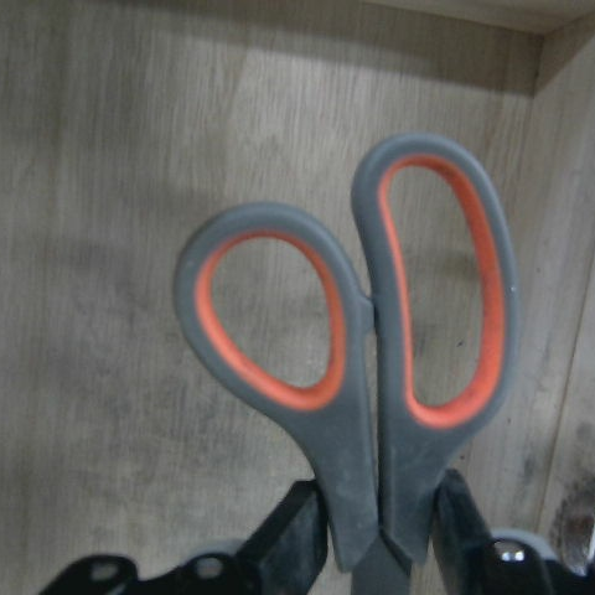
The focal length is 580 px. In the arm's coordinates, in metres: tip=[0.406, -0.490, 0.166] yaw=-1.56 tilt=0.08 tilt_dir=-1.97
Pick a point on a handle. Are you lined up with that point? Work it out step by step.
Handle: pixel (420, 434)
Going straight down, the gripper lands at: (371, 506)
Gap right in the image ~ 0.009 m
Gap up in the image ~ 0.030 m
Image right, in the arm's axes = (cos(yaw), sin(yaw)) = (cos(-1.56), sin(-1.56)) = (0.011, -1.000)
Image up, in the arm's axes = (-sin(yaw), cos(yaw)) = (1.000, 0.011)
Move = gap right * image right + gap up * image up = 0.009 * (0.011, -1.000) + 0.030 * (1.000, 0.011) = (0.030, -0.009) m
Target = tip + move = (0.406, -0.490) + (0.030, -0.009) = (0.436, -0.499) m
Length of the move = sqrt(0.030**2 + (-0.009)**2) = 0.031 m
Lined up (within 0.02 m)? 0.031 >= 0.02, so no
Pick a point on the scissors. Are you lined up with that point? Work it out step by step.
Scissors: pixel (324, 415)
Going straight down, the gripper lands at: (371, 506)
Gap right in the image ~ -0.014 m
Gap up in the image ~ 0.036 m
Image right, in the arm's axes = (cos(yaw), sin(yaw)) = (cos(-1.56), sin(-1.56)) = (0.011, -1.000)
Image up, in the arm's axes = (-sin(yaw), cos(yaw)) = (1.000, 0.011)
Move = gap right * image right + gap up * image up = -0.014 * (0.011, -1.000) + 0.036 * (1.000, 0.011) = (0.036, 0.014) m
Target = tip + move = (0.406, -0.490) + (0.036, 0.014) = (0.442, -0.476) m
Length of the move = sqrt(0.036**2 + 0.014**2) = 0.039 m
Lined up (within 0.02 m)? 0.039 >= 0.02, so no
